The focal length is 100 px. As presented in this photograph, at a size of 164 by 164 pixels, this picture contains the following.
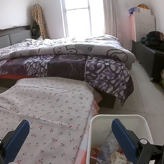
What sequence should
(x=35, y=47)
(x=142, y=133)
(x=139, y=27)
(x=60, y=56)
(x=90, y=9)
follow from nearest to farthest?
(x=142, y=133) < (x=60, y=56) < (x=35, y=47) < (x=139, y=27) < (x=90, y=9)

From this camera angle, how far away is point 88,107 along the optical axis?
39.4 centimetres

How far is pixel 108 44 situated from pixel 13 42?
78.90 inches

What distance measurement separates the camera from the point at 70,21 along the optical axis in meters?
2.480

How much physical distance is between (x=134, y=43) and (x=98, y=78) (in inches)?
73.40

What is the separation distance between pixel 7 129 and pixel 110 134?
1.462 feet

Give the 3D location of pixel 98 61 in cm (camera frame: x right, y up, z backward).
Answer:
(10.8, 13.0, -63.5)

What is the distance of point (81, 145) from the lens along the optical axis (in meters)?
0.259

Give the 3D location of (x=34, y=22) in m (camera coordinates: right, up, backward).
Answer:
(-1.204, 1.630, -2.165)

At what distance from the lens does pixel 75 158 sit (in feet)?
0.723

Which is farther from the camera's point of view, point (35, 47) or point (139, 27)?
point (139, 27)

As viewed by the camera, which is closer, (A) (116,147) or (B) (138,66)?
(A) (116,147)

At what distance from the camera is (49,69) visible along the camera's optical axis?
69.4 centimetres

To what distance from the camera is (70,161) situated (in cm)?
21.2

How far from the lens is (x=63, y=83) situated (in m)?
0.573

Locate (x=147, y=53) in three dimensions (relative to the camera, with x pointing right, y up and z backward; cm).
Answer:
(92.1, 41.5, -119.0)

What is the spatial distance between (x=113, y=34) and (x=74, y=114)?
7.812 feet

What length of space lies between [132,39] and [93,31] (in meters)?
1.027

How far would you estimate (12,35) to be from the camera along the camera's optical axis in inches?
65.35

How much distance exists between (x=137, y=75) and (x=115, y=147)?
110.6 centimetres

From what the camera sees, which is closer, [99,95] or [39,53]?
[99,95]

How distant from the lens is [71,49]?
2.499 ft

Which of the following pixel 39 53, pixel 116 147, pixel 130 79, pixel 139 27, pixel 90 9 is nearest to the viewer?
pixel 116 147
